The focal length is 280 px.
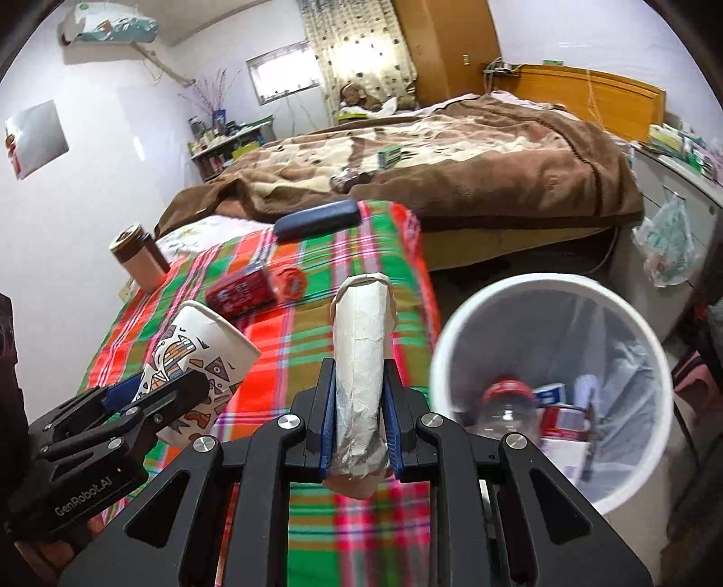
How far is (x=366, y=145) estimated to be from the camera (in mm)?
1070

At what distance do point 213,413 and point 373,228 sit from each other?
0.327 m

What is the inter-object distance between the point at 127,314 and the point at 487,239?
0.856m

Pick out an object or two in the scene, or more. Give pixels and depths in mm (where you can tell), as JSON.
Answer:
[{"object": "flattened white paper cup", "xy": [361, 361], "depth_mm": 96}, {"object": "bagged side table", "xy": [664, 244]}, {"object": "white trash bin", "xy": [457, 342], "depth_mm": 222}, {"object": "plastic bottle", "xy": [502, 401], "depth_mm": 220}]

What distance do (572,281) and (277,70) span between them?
2.862 metres

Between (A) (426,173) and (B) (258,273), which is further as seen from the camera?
(A) (426,173)

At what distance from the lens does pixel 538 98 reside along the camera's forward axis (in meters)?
1.053

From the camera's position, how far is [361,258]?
0.339m

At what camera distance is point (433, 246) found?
661 mm

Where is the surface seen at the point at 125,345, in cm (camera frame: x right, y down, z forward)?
(-38.1, 7.7, 34.4)

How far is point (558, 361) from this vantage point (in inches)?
10.10

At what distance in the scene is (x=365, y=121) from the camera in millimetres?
1493

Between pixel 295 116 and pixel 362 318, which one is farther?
pixel 295 116

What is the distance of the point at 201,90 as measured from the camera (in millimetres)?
1797

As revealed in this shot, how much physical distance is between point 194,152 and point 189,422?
8.615 feet

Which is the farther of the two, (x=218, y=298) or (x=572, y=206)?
(x=572, y=206)

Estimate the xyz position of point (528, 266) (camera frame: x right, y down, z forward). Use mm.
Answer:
(635, -120, 873)

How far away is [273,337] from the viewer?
11.05 inches
